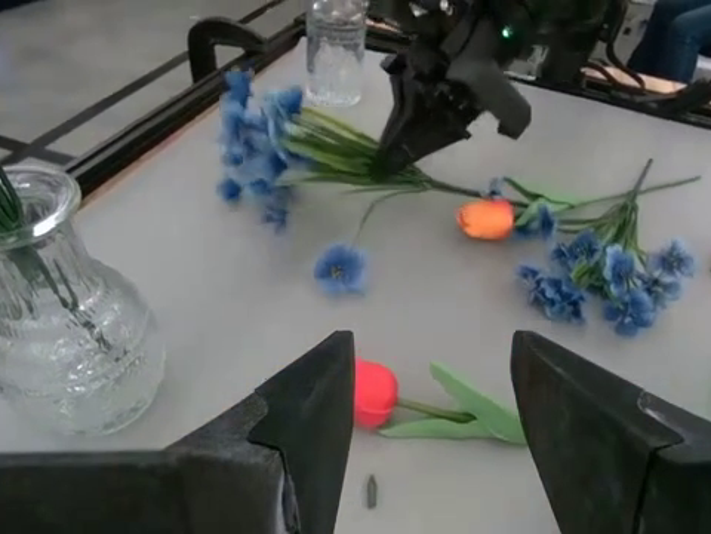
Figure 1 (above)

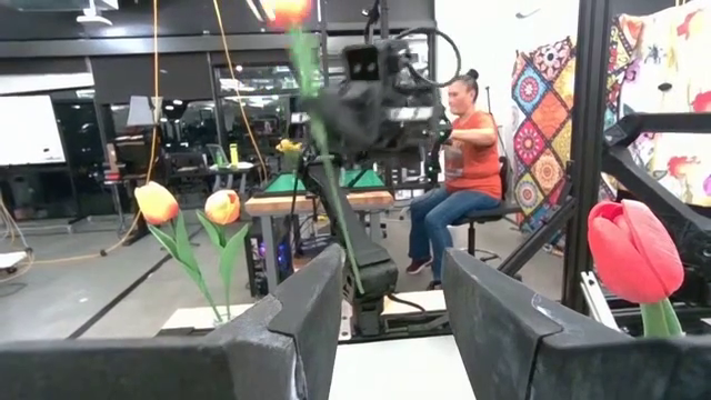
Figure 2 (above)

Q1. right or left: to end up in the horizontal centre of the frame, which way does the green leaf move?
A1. right

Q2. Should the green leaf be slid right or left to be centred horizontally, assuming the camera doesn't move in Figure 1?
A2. left

